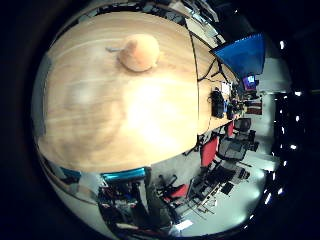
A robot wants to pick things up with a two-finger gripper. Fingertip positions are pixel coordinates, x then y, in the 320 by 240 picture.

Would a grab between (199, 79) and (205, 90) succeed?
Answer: No

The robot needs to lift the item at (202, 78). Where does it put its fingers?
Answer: [[206, 71], [211, 81]]

